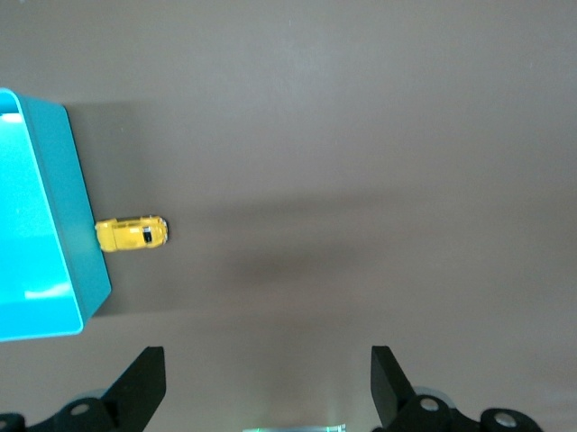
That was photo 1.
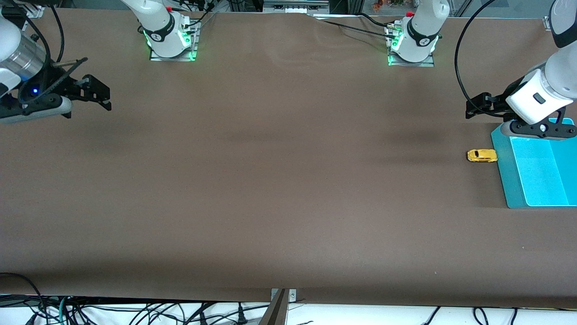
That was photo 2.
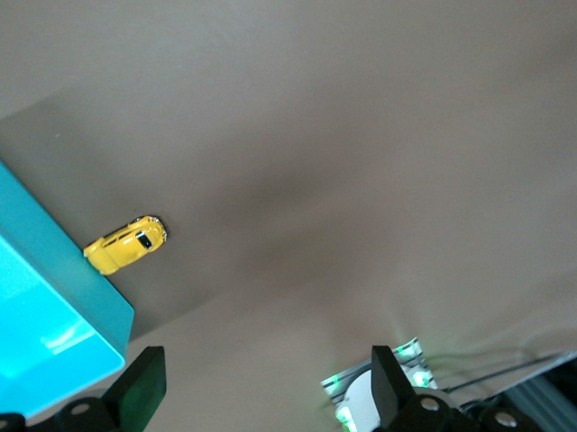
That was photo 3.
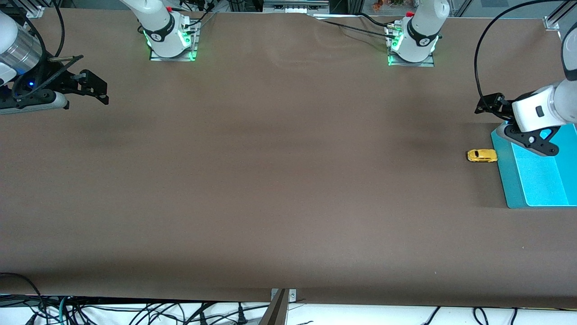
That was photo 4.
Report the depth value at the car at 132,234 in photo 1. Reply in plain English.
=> That's 519 millimeters.
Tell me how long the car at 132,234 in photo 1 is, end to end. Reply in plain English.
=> I'd put the car at 132,234 in photo 1 at 111 millimeters.
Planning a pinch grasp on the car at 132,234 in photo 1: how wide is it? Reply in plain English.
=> Probably around 46 millimeters.
